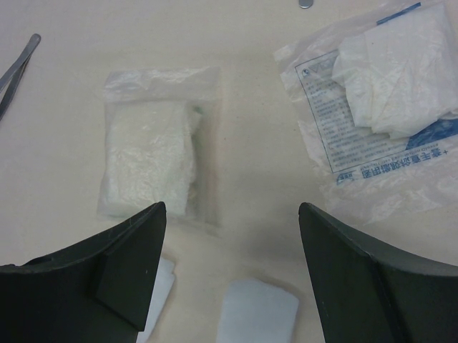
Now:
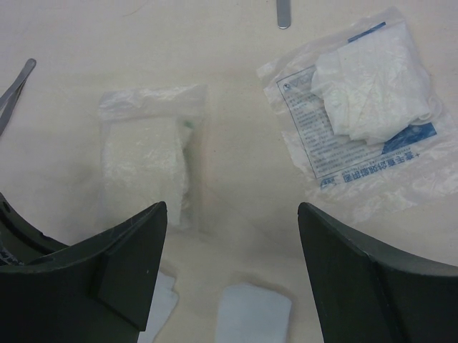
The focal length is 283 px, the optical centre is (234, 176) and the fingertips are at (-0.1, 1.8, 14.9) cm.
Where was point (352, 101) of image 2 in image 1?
[377, 91]
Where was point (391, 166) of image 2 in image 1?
[415, 162]
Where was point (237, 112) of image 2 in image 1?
[250, 98]
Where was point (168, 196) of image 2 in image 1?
[174, 184]
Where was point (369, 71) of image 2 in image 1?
[399, 57]
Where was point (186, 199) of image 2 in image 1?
[193, 188]
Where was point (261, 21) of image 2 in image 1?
out of view
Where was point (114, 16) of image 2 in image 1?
out of view
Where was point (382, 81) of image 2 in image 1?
[413, 69]
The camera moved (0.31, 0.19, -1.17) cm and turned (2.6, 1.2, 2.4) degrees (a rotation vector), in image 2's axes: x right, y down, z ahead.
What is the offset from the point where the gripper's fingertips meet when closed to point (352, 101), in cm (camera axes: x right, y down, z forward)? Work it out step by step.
Same point in image 1: (377, 91)
Lens distortion: small
Corrected for the turn = (377, 91) rotated by (-2.6, -1.2, -2.4) degrees = (365, 100)
Disparity in x = 365 − 352 = 13 px
Pixels from centre = 365 − 234 = 131 px
Depth = (focal length × move right − pixels from centre × move ahead) ÷ disparity = (283 × 0.31 − 131 × (-1.17)) ÷ 13 = (87.73 − (-153.27)) ÷ 13 = 241 ÷ 13 = 18.5 cm
Right of the camera = (x − centre x) × depth ÷ focal length = (352 − 234) × 18.5 ÷ 283 = 7.7 cm
Down from the camera = (y − centre y) × depth ÷ focal length = (101 − 176) × 18.5 ÷ 283 = -4.9 cm
From the fingertips = (right, down, depth) − fingertips = (7.7, -4.9, 18.5) − (-0.1, 1.8, 14.9) = (7.8, -6.7, 3.6) cm
Would closing now pinch that exact spot? no
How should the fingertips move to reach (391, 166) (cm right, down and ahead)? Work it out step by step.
Same point in image 1: (415, 162)
Lens distortion: small
Corrected for the turn = (415, 162) rotated by (-2.6, -1.2, -2.4) degrees = (406, 168)
Disparity in x = 406 − 391 = 15 px
Pixels from centre = 406 − 234 = 172 px
Depth = (focal length × move right − pixels from centre × move ahead) ÷ disparity = (283 × 0.31 − 172 × (-1.17)) ÷ 15 = (87.73 − (-201.24)) ÷ 15 = 288.97 ÷ 15 = 19.3 cm
Right of the camera = (x − centre x) × depth ÷ focal length = (391 − 234) × 19.3 ÷ 283 = 10.7 cm
Down from the camera = (y − centre y) × depth ÷ focal length = (166 − 176) × 19.3 ÷ 283 = -0.7 cm
From the fingertips = (right, down, depth) − fingertips = (10.7, -0.7, 19.3) − (-0.1, 1.8, 14.9) = (10.8, -2.5, 4.4) cm
Would closing now pinch that exact spot? no
